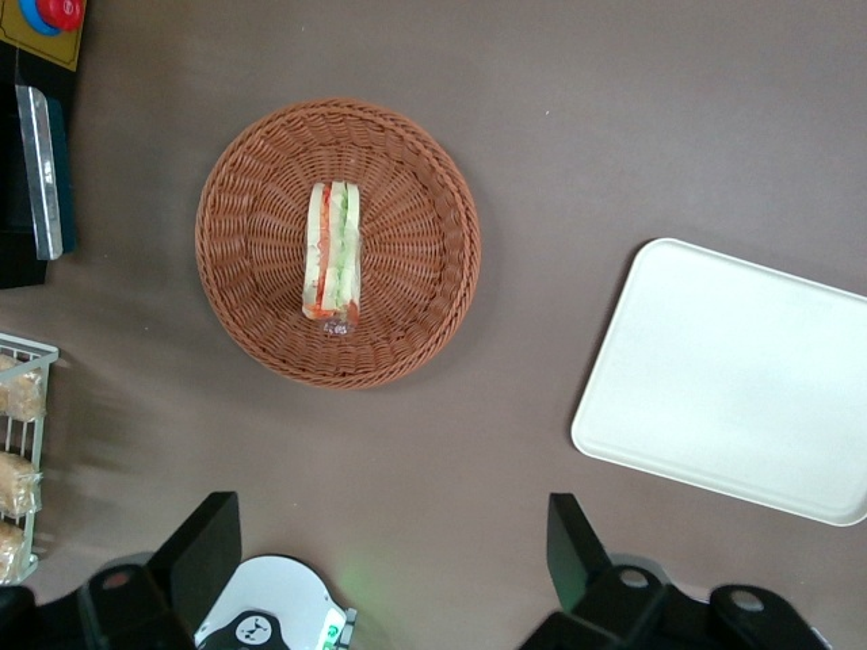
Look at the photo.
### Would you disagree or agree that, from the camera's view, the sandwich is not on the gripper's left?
disagree

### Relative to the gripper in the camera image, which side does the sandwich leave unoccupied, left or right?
right

